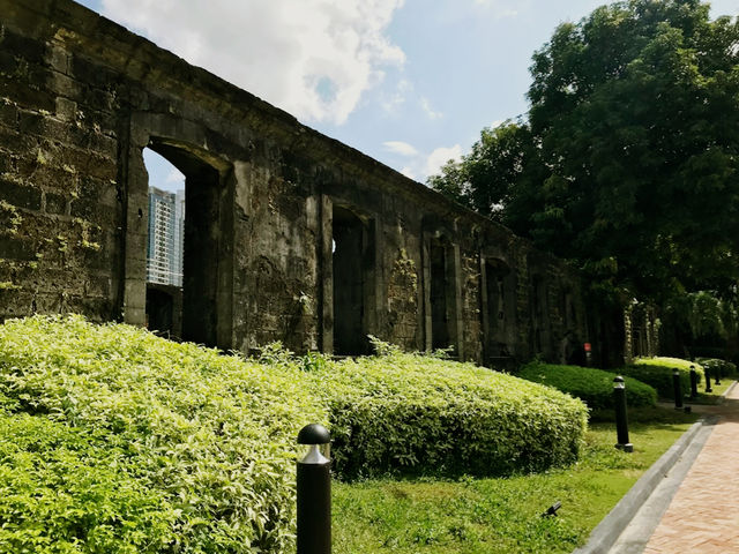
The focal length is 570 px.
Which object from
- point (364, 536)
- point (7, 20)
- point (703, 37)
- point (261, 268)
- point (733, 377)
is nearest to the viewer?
point (364, 536)

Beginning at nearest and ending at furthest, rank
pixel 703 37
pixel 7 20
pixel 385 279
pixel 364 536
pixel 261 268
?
pixel 364 536 → pixel 7 20 → pixel 261 268 → pixel 385 279 → pixel 703 37

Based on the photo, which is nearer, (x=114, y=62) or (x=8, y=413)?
(x=8, y=413)

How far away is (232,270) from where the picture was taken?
7.55 m

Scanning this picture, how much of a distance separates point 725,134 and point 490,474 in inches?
508

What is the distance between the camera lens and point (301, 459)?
257 centimetres

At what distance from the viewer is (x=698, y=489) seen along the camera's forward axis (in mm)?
6211

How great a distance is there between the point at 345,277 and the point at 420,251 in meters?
2.11

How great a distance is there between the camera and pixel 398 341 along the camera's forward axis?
1109 cm

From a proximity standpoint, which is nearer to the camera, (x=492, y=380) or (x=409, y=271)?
(x=492, y=380)

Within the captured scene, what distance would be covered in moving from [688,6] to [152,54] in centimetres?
1721

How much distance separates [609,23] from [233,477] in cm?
1979

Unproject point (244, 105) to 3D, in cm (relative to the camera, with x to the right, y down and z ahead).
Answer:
(-172, -235, 776)

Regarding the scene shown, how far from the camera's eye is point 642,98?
1575 centimetres

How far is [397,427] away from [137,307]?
318 cm

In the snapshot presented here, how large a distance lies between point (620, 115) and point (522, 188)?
222 inches

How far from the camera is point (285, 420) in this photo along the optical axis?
436 centimetres

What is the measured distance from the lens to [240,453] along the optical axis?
3543 millimetres

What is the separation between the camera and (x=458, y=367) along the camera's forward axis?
9680 mm

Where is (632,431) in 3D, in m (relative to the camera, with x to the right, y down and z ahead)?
(4.77, 2.80, 10.26)

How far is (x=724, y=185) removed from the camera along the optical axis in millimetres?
14383

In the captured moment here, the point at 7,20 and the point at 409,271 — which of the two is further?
the point at 409,271

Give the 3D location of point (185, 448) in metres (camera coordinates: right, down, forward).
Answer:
(-1.04, 0.97, 3.19)
